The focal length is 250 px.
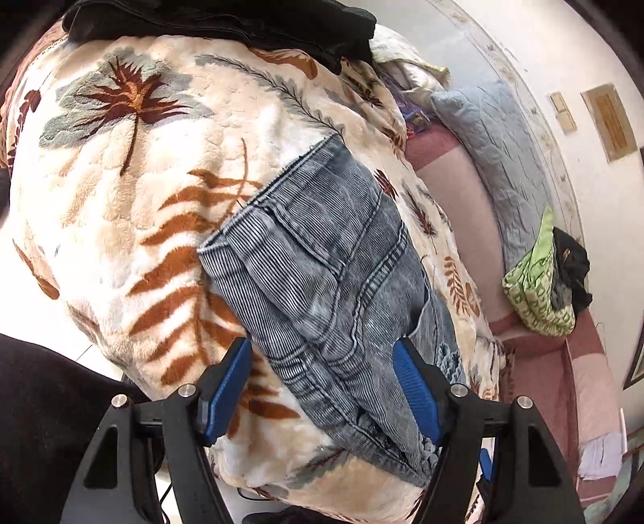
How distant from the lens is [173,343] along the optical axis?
96 millimetres

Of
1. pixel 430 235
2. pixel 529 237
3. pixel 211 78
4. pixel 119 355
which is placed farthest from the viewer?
pixel 529 237

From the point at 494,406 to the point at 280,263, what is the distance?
11.5 cm

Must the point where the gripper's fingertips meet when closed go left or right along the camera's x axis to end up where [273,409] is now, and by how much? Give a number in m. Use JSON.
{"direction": "left", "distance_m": 0.027}

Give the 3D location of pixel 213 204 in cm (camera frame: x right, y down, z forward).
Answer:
(-6.2, -4.2, 12.9)

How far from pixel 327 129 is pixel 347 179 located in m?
0.134

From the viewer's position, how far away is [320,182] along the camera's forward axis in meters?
0.157

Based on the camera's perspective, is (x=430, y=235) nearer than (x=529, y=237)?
Yes

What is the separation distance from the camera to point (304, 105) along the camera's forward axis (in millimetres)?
253

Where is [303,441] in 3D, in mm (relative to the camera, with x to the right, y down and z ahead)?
(-11, 105, 132)

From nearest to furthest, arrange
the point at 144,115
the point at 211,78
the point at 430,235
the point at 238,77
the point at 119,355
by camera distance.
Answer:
the point at 119,355 → the point at 144,115 → the point at 211,78 → the point at 238,77 → the point at 430,235

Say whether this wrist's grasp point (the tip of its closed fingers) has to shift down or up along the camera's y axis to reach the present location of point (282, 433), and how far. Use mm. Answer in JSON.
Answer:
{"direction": "down", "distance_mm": 59}

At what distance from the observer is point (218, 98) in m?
0.150

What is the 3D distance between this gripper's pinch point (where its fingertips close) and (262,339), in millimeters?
31

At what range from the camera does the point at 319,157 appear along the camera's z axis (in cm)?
16.3

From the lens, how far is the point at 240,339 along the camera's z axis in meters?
0.105

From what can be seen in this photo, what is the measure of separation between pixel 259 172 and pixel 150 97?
0.344ft

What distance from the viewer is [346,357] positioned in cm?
13.6

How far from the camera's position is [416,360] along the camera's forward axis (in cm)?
9.1

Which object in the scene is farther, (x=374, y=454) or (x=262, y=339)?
(x=374, y=454)

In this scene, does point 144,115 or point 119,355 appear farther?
point 144,115

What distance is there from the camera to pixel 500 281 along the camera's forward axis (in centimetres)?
67.2

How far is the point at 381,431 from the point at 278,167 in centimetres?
21.5

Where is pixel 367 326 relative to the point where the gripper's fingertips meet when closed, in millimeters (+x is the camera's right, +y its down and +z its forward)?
(30, -3, 24)

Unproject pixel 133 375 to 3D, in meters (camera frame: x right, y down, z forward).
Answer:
(-0.086, 0.045, 0.083)

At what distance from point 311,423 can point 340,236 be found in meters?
0.121

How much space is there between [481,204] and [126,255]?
0.802 meters
